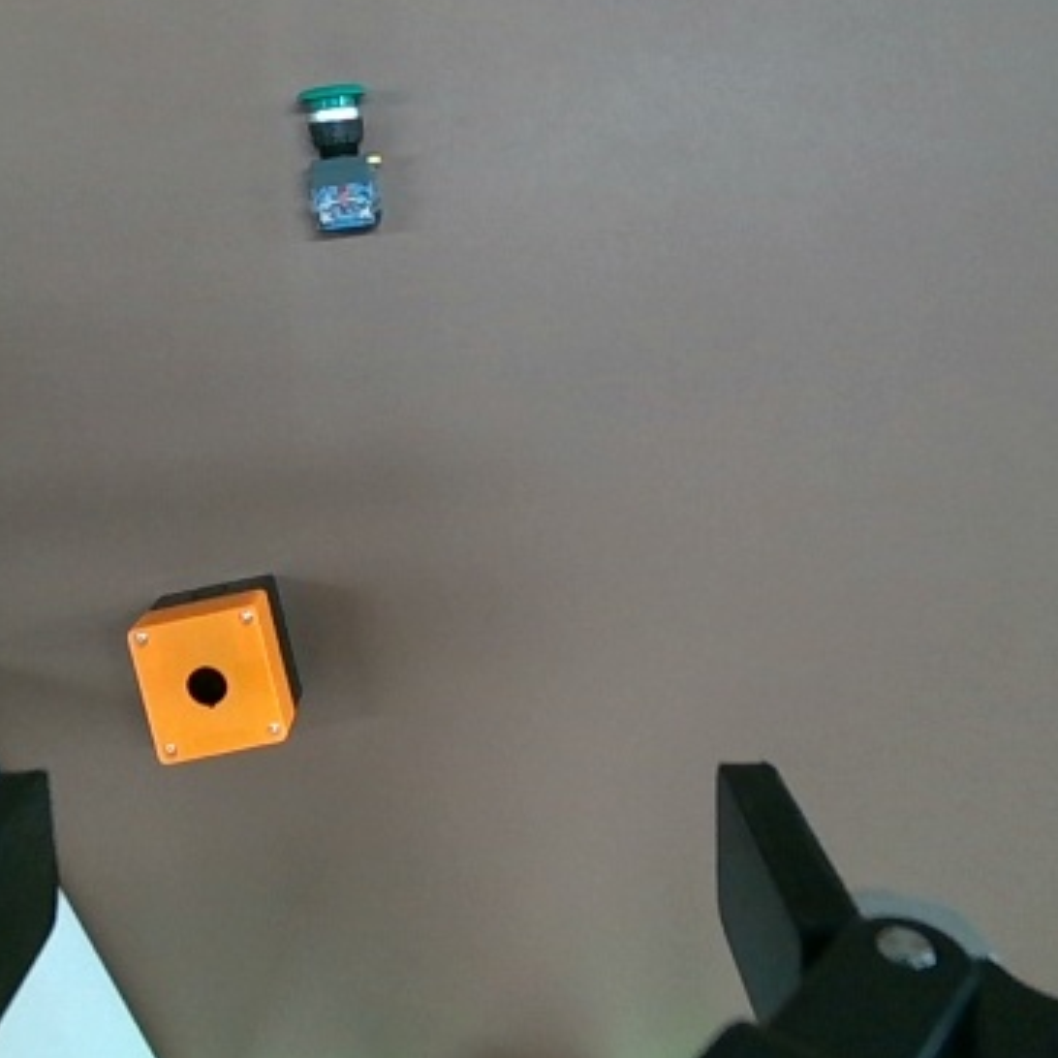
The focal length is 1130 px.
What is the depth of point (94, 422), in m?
0.65
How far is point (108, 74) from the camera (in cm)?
62.7
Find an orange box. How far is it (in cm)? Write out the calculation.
Position in the image: (210, 649)
Endpoints: (196, 592), (234, 750)
Size in pixels = √((234 - 196)² + (750 - 592)²) = 163 px
Actual size ≈ 8.8 cm
Distance from the camera = focal length × actual size / size in pixels = 1130 × 8.8 / 163 = 61.0 cm
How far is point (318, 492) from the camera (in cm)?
65.1
